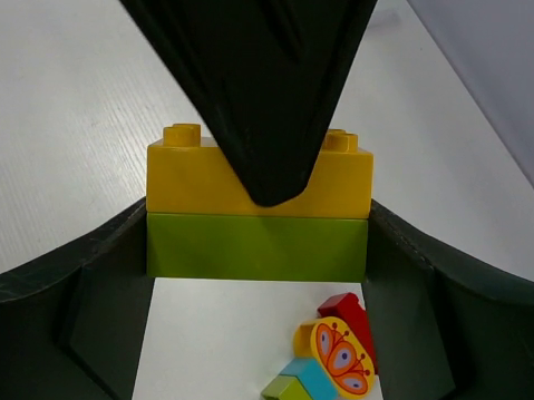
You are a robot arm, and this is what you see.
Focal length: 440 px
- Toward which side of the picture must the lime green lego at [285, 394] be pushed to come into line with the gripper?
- left
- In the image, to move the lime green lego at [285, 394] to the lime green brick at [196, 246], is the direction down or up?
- up
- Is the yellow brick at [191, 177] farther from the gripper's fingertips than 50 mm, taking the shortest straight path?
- no
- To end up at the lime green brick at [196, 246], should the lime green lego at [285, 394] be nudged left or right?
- left
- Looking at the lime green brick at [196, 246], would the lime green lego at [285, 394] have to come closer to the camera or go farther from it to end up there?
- closer
